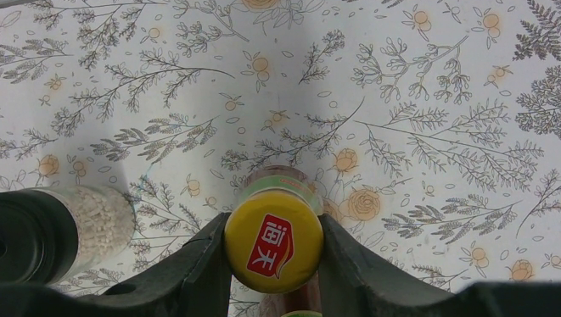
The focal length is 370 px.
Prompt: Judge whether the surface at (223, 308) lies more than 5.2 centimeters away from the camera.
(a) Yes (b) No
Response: a

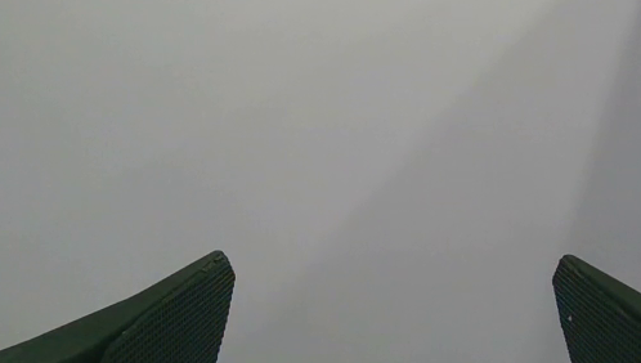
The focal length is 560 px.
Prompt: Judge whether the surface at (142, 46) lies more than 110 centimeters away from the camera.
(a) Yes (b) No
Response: b

